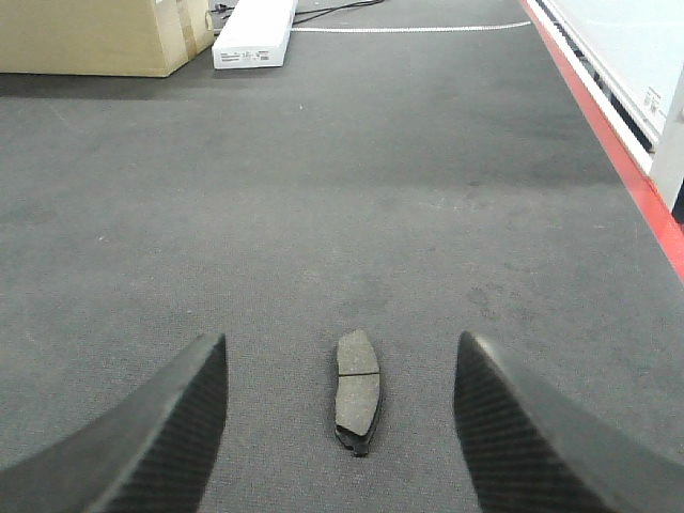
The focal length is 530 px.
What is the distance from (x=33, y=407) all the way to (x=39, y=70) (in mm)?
908

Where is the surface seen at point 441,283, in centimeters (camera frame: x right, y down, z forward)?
(9.7, 4.3, 51.2)

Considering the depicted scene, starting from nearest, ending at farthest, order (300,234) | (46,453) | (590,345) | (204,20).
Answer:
(46,453) → (590,345) → (300,234) → (204,20)

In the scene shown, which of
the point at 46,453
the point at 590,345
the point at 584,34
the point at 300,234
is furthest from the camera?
the point at 584,34

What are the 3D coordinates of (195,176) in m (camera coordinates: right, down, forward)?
(-0.197, -0.084, 0.710)

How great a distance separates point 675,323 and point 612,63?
564 millimetres

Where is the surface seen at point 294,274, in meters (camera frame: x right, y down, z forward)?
(-0.048, 0.036, 0.533)

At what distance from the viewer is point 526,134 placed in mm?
774

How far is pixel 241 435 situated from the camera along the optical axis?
0.388 metres

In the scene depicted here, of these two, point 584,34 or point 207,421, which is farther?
point 584,34

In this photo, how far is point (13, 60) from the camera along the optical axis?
1.087m

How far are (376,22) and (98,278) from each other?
1008 mm

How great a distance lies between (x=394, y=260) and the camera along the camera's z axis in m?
0.545

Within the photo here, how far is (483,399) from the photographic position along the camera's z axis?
0.335ft

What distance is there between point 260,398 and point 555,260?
12.57 inches

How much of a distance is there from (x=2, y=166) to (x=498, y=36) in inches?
38.79

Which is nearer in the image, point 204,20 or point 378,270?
point 378,270

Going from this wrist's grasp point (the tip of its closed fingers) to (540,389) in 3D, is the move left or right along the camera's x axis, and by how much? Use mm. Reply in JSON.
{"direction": "right", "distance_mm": 34}

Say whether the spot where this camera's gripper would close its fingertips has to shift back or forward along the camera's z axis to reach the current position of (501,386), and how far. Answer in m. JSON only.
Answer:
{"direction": "back", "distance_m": 0.027}

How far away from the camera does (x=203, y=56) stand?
1150mm

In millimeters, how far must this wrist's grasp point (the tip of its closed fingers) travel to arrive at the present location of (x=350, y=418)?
279

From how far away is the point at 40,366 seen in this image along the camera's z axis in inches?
17.76

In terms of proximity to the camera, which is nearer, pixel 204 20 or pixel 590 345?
pixel 590 345

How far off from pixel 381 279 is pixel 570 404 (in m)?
0.435

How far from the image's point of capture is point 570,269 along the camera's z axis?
51.9cm

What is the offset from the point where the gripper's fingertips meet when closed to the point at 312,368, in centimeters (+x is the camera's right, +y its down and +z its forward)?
(-2.4, 7.6, 31.4)

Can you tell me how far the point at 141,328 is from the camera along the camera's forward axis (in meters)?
0.482
